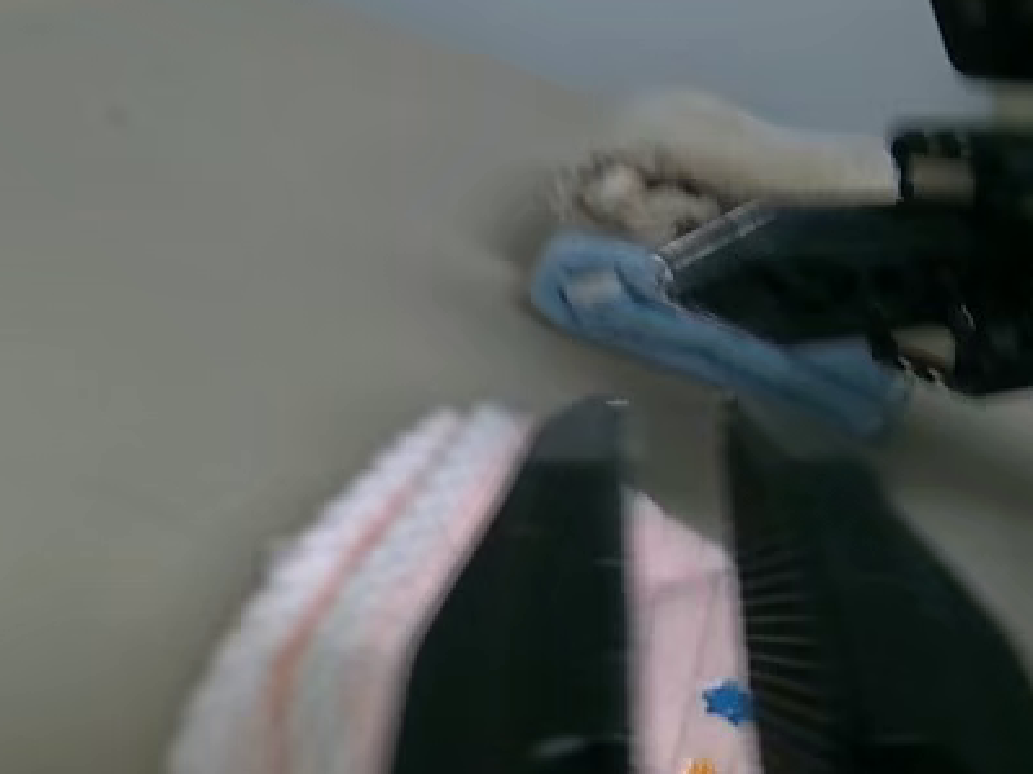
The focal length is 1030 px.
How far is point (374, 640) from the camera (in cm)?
22.1
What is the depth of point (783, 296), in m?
0.218
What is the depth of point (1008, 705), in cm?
6.2
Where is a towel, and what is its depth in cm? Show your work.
Location: (599, 286)
Endpoints: (537, 264), (904, 398)
Size in the image = sqrt((904 - 537)^2 + (398 - 264)^2) = 391 px
Real size ≈ 15.4 cm
Depth = focal length * real size / size in the image = 1030 * 15.4 / 391 = 40.6 cm
